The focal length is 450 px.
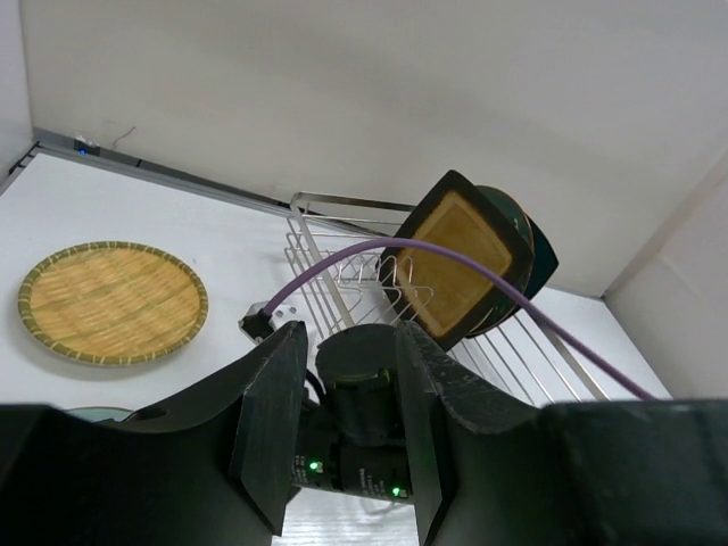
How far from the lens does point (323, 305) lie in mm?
623

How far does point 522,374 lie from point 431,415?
66.8 cm

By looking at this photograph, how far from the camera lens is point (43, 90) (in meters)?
0.60

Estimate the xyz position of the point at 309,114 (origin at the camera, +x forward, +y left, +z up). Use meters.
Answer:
(0.673, 0.087, 0.251)

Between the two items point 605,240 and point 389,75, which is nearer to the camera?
point 389,75

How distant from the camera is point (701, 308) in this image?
0.85 metres

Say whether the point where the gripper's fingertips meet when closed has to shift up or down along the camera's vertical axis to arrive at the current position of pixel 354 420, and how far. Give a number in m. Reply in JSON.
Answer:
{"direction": "down", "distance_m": 0.066}

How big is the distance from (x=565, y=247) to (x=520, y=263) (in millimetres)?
491

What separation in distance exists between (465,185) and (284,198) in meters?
0.33

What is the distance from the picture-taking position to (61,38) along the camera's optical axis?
562 millimetres

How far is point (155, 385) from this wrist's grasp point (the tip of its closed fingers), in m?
0.36

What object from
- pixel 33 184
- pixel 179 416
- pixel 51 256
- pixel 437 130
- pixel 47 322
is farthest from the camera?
pixel 437 130

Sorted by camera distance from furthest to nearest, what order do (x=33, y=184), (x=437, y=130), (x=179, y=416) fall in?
(x=437, y=130)
(x=33, y=184)
(x=179, y=416)

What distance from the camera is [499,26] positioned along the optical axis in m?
0.63

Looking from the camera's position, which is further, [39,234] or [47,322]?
[39,234]

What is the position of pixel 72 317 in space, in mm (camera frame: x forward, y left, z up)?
(443, 297, -39)

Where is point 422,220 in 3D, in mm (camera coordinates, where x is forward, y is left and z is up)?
(628, -78, 84)

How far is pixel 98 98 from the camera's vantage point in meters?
0.62

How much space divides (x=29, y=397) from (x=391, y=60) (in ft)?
1.94

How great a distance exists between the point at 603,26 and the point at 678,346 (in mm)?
616

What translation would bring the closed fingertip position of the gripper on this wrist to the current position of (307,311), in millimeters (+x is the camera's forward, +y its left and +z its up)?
(453, 75, -27)

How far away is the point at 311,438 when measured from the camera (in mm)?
288

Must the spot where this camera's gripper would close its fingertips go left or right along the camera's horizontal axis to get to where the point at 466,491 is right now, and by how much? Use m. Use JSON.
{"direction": "right", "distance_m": 0.019}

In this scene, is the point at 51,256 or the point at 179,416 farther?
the point at 51,256

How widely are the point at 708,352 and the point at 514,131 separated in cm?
55.3

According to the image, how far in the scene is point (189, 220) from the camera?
2.092 ft

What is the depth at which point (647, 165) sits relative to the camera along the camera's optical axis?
82.8cm
